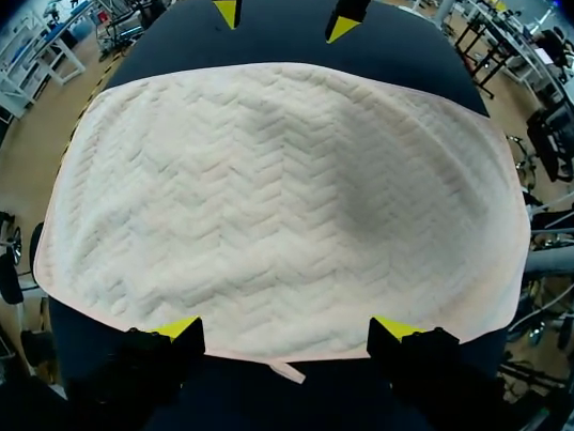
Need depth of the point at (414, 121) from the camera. About 8.7 in.
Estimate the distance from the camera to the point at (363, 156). That's 8.3 in.
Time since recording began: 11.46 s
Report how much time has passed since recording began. 11.46 s have passed since recording began.
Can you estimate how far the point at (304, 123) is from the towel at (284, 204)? I get 3.5 in.
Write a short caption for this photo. A pale cloth with a zigzag texture lies spread out on a dark surface, with yellow-tipped grippers around it.
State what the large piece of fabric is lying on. A dark tabletop
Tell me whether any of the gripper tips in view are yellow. Yes, there are yellow gripper tips in view.
